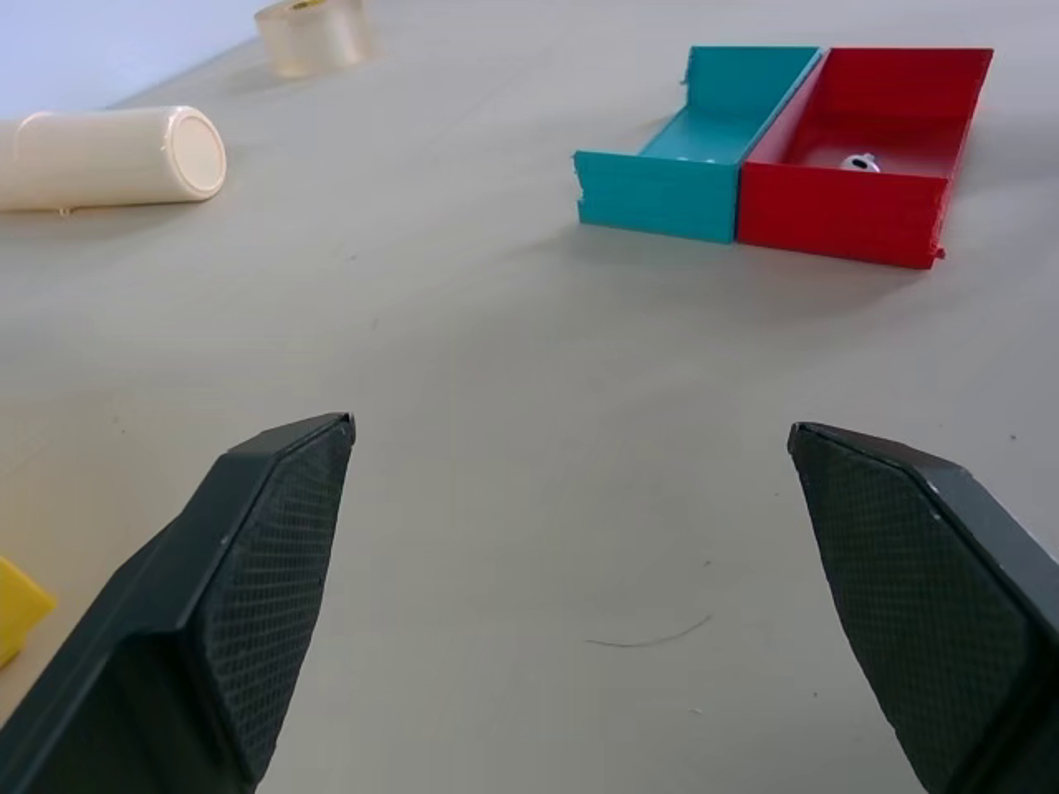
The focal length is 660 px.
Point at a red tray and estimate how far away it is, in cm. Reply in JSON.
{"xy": [848, 214], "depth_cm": 22.5}
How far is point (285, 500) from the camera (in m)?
0.07
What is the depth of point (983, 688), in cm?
6.1
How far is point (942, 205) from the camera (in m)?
0.21
